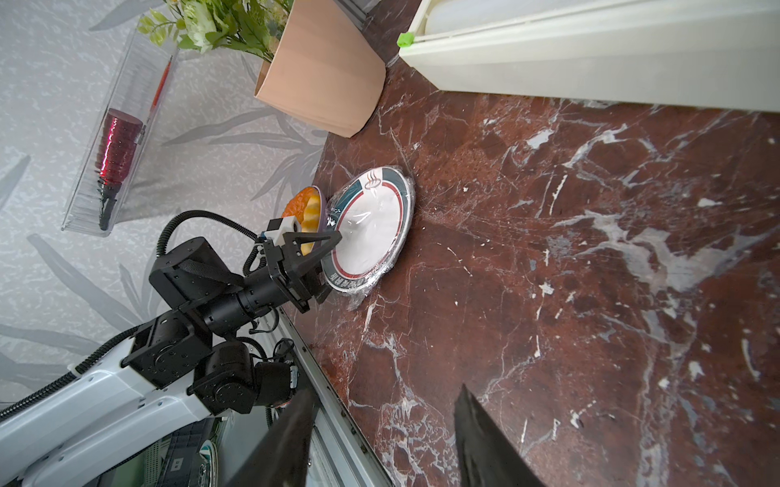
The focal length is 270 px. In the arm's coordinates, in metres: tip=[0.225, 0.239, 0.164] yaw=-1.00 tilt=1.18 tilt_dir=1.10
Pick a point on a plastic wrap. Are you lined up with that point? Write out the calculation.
Plastic wrap: at (372, 207)
Spot straight below the gripper: (565, 397)
Error right in the picture ≈ -0.205 m
Error up in the picture ≈ 0.242 m
Picture right, in the arm's axes = (cos(yaw), sin(yaw)) = (cos(-1.00), sin(-1.00)) = (0.540, -0.841)
Picture up, in the arm's axes = (-sin(yaw), cos(yaw)) = (0.841, 0.540)
Move = error right × picture right + error up × picture up = -0.205 × (0.540, -0.841) + 0.242 × (0.841, 0.540) = (0.093, 0.303) m
Target = tip + move = (0.225, 0.239) + (0.093, 0.303) = (0.318, 0.542) m
Distance to move = √(0.093² + 0.303²) = 0.317 m
Lined up (within 0.02 m)? 0.317 ≥ 0.02, so no
